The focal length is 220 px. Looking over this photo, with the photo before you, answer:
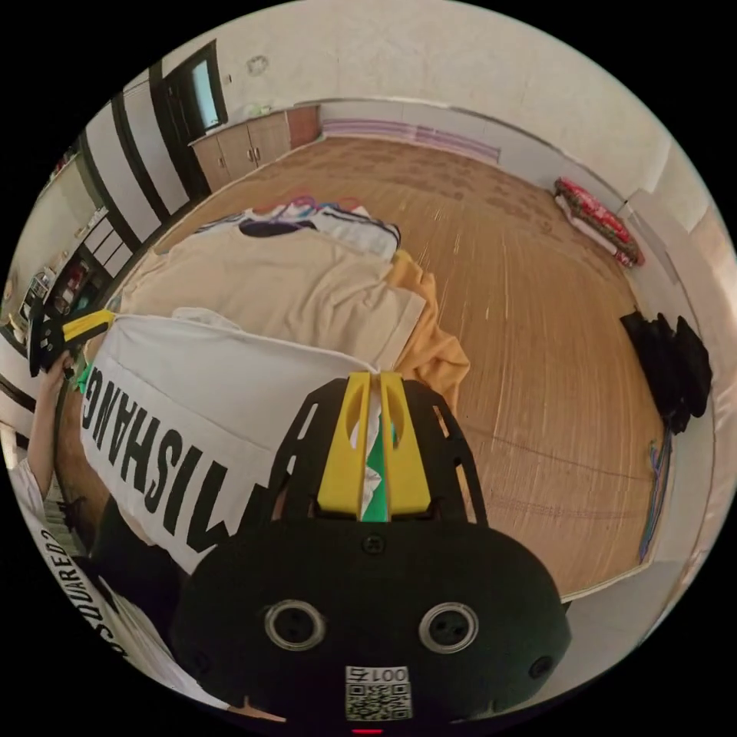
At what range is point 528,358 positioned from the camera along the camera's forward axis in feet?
1.18

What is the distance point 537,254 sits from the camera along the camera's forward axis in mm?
500

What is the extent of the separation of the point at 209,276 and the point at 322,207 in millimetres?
298

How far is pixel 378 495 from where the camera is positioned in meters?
0.23

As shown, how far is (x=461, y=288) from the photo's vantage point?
41.9cm

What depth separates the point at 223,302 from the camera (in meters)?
0.30

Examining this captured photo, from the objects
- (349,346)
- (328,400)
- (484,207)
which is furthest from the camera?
(484,207)

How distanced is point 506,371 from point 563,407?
154 mm

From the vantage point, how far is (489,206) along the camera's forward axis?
1.972 feet

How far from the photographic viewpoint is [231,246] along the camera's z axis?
35.5 cm

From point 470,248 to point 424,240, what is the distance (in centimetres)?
12.9

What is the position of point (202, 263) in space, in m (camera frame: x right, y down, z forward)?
(-0.368, -0.247, 0.344)

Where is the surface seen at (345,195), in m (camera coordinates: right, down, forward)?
(-0.089, -0.615, 0.574)

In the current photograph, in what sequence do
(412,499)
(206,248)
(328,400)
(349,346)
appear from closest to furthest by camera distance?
(412,499) → (328,400) → (349,346) → (206,248)

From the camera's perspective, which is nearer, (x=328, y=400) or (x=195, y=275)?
(x=328, y=400)

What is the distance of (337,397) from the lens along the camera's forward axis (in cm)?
9.8

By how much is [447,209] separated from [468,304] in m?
0.43

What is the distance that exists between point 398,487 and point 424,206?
785 mm

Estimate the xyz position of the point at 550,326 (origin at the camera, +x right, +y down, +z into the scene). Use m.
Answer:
(0.419, -0.119, 0.393)

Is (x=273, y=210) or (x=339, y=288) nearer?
(x=339, y=288)

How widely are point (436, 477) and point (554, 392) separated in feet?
1.42

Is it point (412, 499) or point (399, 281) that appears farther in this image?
point (399, 281)

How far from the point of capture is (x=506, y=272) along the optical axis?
0.45 m
